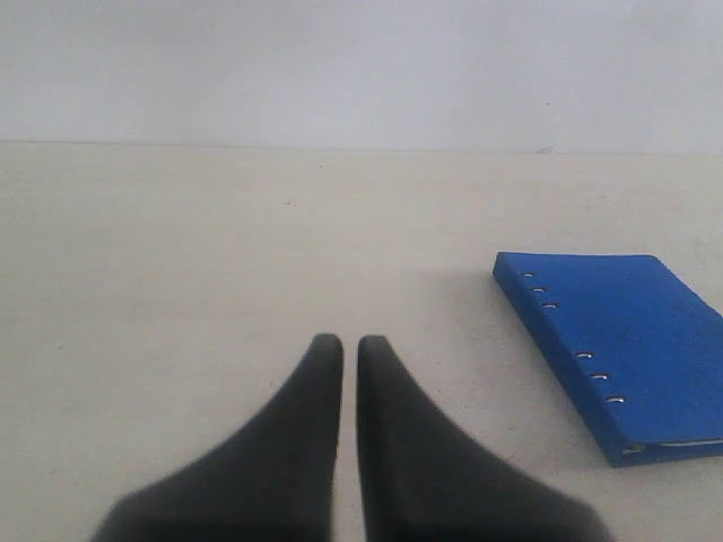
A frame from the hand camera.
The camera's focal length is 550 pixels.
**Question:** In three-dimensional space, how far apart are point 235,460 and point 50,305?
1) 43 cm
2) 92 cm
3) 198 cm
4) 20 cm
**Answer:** 1

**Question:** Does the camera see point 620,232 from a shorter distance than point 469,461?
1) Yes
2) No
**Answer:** 2

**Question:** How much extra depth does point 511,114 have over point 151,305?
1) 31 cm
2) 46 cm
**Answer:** 1

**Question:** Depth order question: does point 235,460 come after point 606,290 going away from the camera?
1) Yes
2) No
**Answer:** 2

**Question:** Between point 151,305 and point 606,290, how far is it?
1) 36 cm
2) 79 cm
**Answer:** 1

